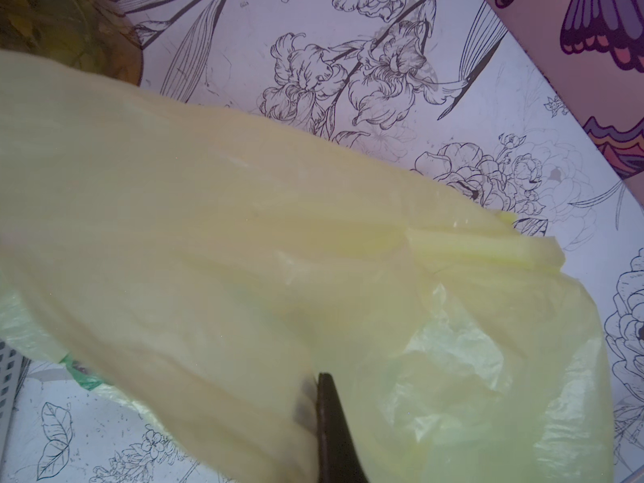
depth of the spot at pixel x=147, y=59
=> 0.268 metres
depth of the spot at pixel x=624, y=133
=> 0.274 metres
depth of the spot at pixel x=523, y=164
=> 0.261 metres
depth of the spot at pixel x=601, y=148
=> 0.301 metres
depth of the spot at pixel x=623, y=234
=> 0.257 metres
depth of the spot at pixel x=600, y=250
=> 0.257 metres
